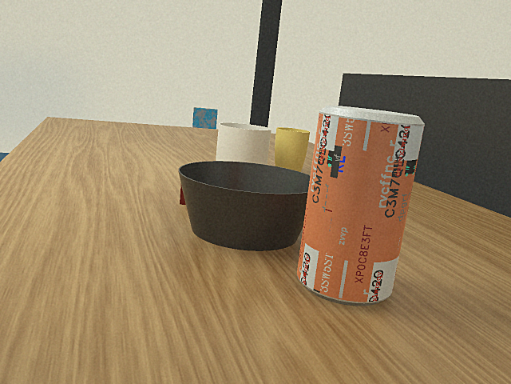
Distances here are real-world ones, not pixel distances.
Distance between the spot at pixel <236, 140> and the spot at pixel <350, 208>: 363 mm
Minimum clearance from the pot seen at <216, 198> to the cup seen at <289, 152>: 239 mm
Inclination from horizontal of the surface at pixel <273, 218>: 74 deg
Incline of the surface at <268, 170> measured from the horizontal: 74 deg
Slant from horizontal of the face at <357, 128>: 90 deg
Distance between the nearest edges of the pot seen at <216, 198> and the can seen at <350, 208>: 25 mm
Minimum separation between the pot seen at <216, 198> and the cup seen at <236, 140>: 161 mm
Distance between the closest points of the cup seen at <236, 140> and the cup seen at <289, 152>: 33 mm
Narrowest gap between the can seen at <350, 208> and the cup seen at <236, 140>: 298 mm
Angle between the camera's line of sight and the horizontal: 13 deg
